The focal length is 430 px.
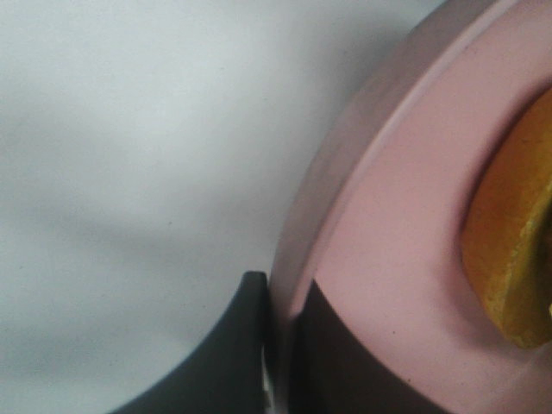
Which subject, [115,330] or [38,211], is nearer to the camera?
[38,211]

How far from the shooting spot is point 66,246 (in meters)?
0.155

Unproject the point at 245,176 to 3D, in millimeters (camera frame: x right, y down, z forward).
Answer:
(-13, -6, 183)

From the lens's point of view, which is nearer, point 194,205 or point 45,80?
point 45,80

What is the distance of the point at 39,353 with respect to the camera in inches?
6.42

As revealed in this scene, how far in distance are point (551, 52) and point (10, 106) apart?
15.8cm

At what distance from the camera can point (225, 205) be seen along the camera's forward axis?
0.183m

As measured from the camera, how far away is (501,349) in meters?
0.167

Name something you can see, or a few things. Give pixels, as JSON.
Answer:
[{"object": "plate", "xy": [388, 216]}]

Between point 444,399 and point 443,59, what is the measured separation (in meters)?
0.134

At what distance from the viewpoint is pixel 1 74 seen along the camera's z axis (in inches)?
4.98

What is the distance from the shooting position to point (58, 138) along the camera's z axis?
0.142 m

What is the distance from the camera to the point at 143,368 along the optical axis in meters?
0.190

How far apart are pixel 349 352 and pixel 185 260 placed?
11.4 centimetres

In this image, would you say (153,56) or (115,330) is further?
(115,330)

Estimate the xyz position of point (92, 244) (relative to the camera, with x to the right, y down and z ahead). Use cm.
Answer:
(-6.8, 2.0, 16.0)

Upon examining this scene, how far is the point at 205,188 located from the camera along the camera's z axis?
175 millimetres
